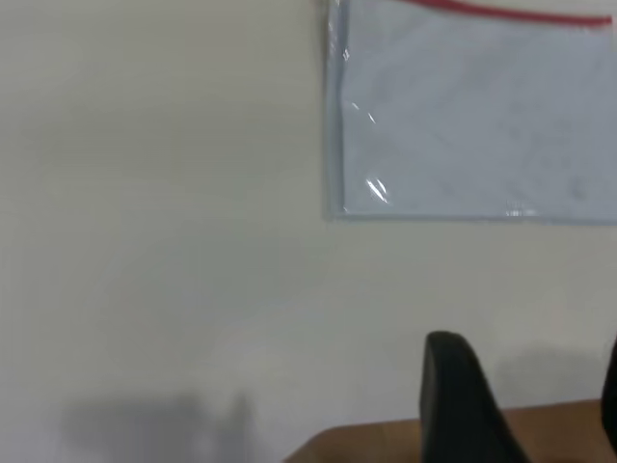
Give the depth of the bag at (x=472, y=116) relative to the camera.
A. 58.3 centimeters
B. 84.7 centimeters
A.

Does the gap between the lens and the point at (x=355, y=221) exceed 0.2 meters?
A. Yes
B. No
A.

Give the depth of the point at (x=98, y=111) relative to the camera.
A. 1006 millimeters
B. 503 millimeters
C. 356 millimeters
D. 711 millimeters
B.

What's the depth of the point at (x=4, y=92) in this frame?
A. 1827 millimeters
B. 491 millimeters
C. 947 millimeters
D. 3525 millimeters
B.

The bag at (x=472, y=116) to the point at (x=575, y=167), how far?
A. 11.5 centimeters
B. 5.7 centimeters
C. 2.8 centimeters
A.

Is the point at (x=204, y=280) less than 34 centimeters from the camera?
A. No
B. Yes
A.

